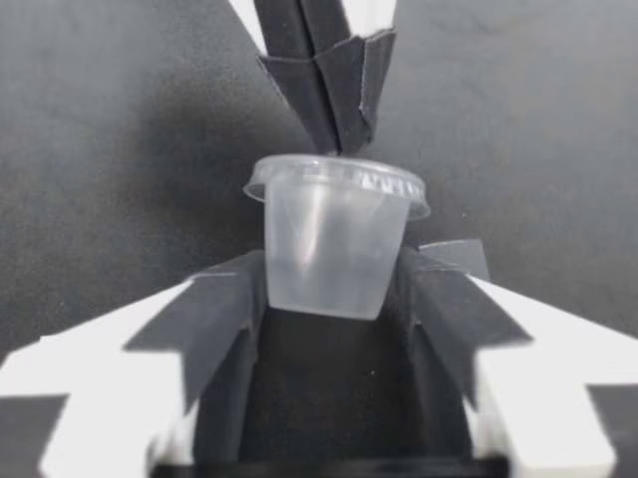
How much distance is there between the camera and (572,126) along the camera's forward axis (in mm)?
191

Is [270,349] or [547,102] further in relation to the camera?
[547,102]

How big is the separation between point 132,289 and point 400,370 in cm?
7.0

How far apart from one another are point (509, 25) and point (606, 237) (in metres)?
0.08

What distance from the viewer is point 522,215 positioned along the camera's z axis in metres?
0.18

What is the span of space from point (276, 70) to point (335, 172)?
0.078 feet

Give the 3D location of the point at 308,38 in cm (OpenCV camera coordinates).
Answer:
(-0.6, -3.6, 11.6)

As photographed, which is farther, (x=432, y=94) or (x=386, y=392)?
(x=432, y=94)

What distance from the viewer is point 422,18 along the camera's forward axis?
0.21 m

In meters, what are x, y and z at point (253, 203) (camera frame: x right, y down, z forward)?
(-0.023, -0.009, 0.172)

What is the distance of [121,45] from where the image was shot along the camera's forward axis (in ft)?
0.63

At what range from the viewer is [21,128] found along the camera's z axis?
0.583 feet

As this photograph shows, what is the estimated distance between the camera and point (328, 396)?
6.03 inches

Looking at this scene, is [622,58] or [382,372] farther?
[622,58]

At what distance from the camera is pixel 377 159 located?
0.594 feet

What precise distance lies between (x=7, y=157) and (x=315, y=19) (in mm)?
108

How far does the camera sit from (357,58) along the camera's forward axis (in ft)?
0.40

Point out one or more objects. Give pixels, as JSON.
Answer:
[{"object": "cup", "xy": [335, 249]}]
